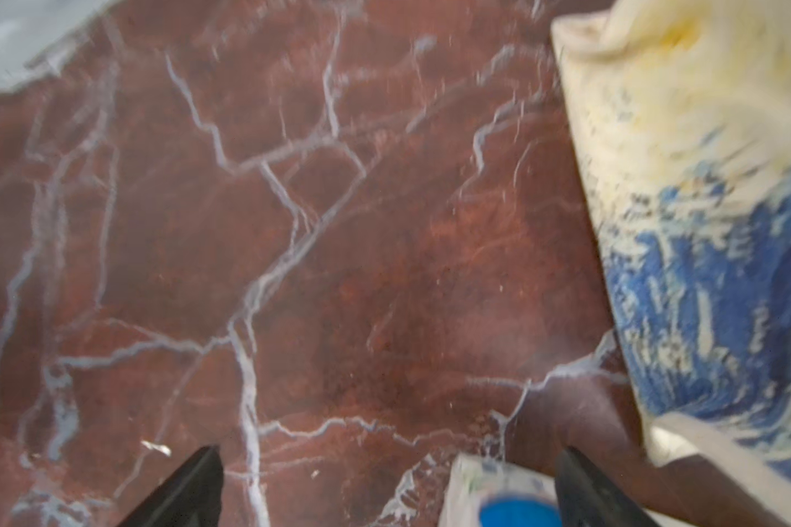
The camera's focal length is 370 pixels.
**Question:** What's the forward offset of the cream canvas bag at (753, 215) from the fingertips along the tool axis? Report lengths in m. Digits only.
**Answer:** 0.030

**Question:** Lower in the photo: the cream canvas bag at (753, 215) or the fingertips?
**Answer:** the fingertips

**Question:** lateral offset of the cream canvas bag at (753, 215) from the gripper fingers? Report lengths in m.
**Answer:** right by 0.096

